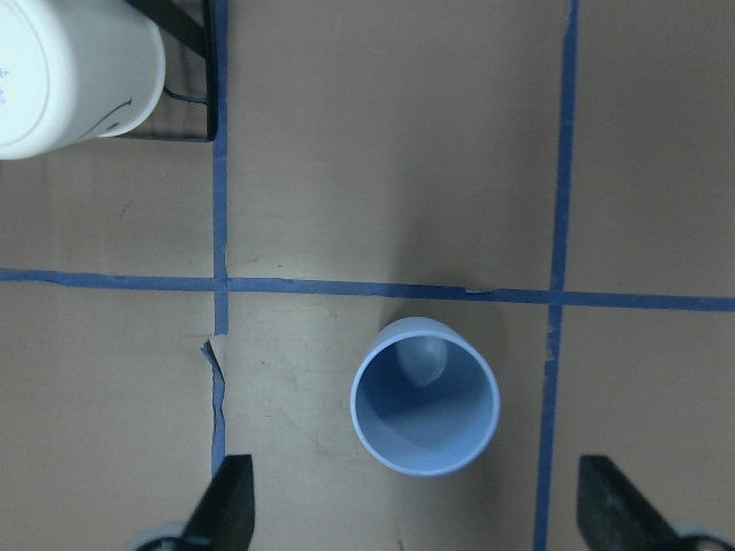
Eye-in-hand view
Question: depth of point (x=16, y=208)
Answer in cm.
Answer: 38.6 cm

Question: Seen from the camera, which is farther off, point (x=480, y=490) or point (x=641, y=503)?
Answer: point (x=480, y=490)

Question: Taking 68 cm as the threshold, is point (x=410, y=95) beyond it from the camera? Answer yes or no.
Answer: no

Question: At what distance from the camera does point (x=526, y=56) appear in cm?
Answer: 36.5 cm

Question: What distance is point (x=501, y=374) from the camera at in cm?
Answer: 38.9 cm

